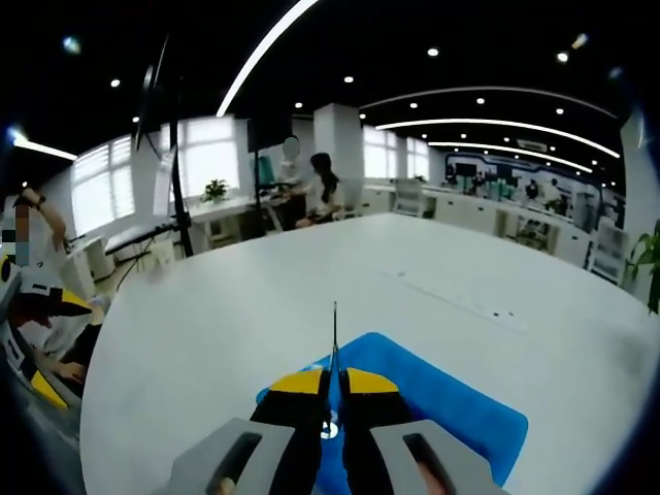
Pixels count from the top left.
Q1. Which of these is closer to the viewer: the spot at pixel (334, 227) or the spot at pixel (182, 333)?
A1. the spot at pixel (182, 333)

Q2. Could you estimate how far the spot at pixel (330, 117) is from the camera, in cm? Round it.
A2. 349 centimeters

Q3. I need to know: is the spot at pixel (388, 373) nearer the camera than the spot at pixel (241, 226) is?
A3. yes

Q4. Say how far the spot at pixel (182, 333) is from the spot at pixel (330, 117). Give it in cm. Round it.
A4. 439 centimeters

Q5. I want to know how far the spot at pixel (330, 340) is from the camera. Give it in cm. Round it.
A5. 26 centimeters

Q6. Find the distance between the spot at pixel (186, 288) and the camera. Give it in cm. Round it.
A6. 38 centimeters

